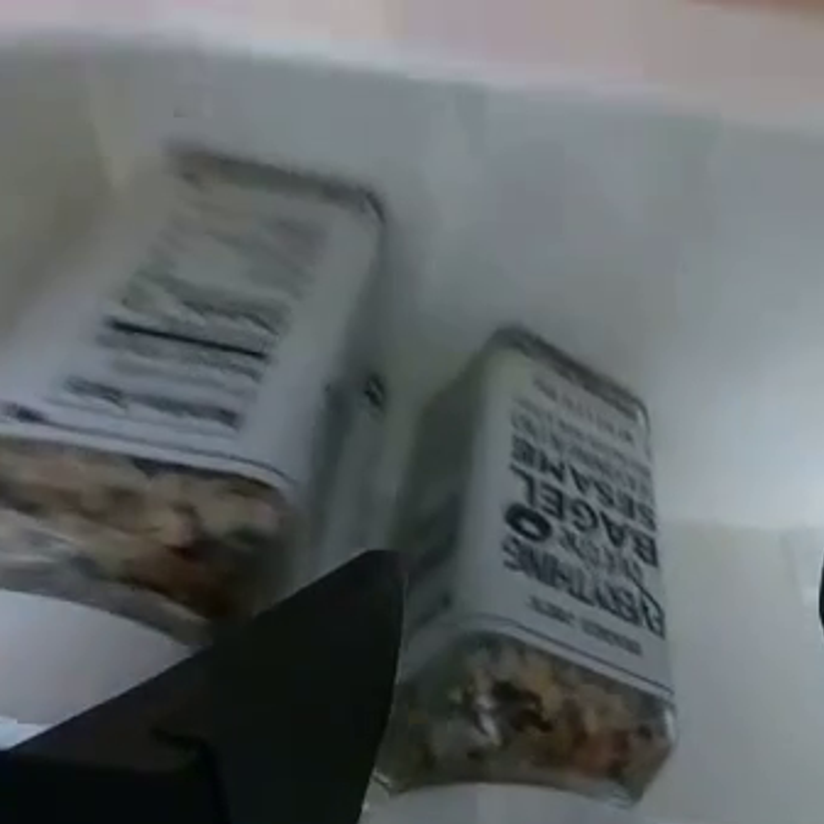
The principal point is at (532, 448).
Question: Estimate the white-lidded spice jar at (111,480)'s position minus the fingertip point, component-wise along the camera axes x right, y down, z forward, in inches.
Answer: [-2.2, -0.6, -0.9]

